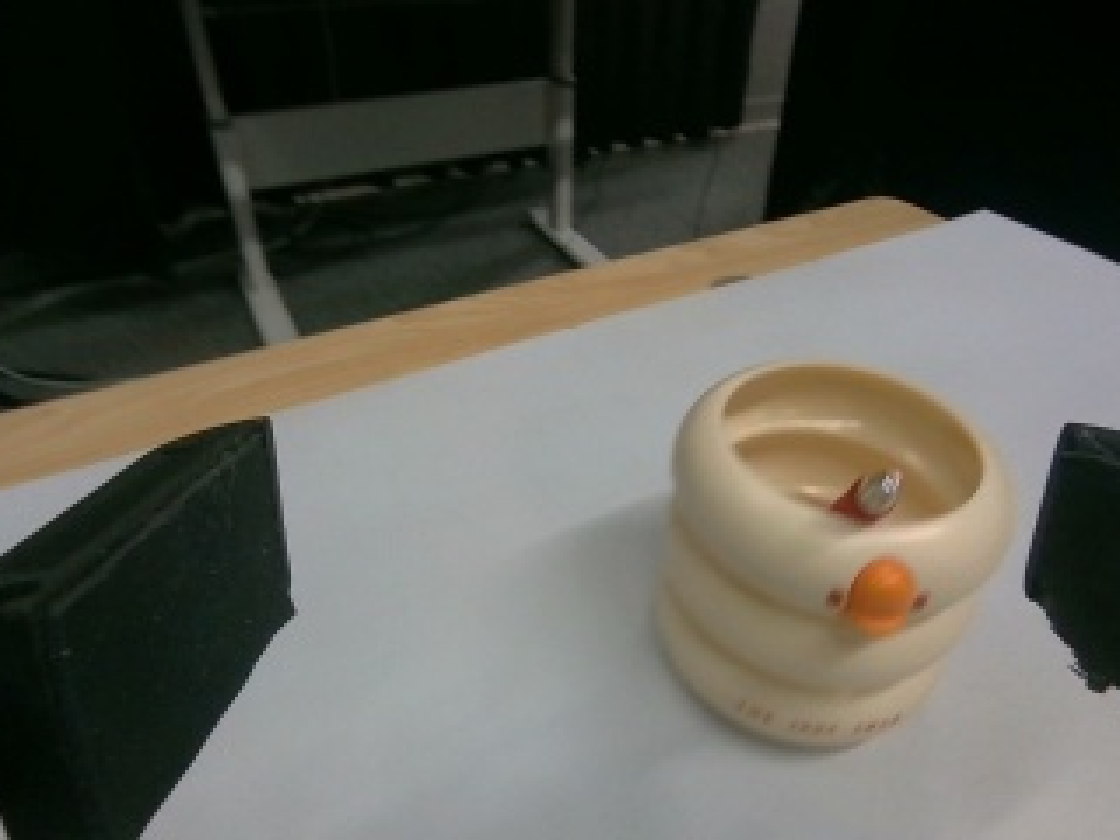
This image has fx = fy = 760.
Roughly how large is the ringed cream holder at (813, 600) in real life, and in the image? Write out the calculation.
Actual size ≈ 12.5 cm
Opposite edges: (729, 715), (895, 383)
Size in the image = sqrt((895 - 729)^2 + (715 - 383)^2) = 371 px
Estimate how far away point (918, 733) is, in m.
0.266
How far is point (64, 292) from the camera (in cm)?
172.9
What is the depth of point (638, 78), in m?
2.434
